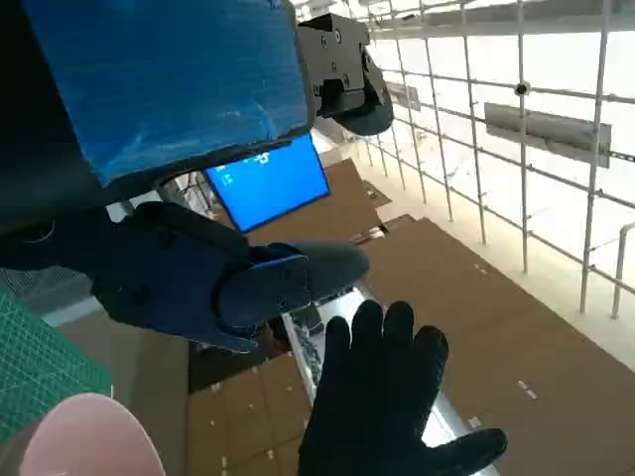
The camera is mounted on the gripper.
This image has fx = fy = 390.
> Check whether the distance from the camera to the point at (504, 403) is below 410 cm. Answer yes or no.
yes
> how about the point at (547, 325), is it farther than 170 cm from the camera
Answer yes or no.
yes
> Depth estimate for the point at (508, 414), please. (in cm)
Approximately 220.0 cm.
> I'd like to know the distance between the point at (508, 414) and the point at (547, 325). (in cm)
About 76.6 cm apart.
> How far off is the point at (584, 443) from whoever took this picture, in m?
Somewhere near 1.980 m.
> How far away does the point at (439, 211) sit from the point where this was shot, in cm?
It's roughly 454.8 cm from the lens.
